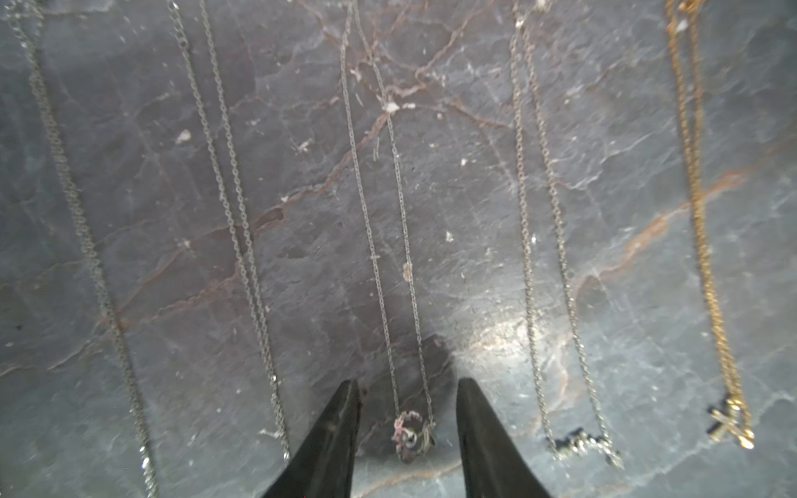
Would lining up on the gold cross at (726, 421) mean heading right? Yes
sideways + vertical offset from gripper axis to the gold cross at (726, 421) 0.129 m to the right / 0.021 m down
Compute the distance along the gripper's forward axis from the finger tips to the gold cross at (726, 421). Roughly 0.006 m
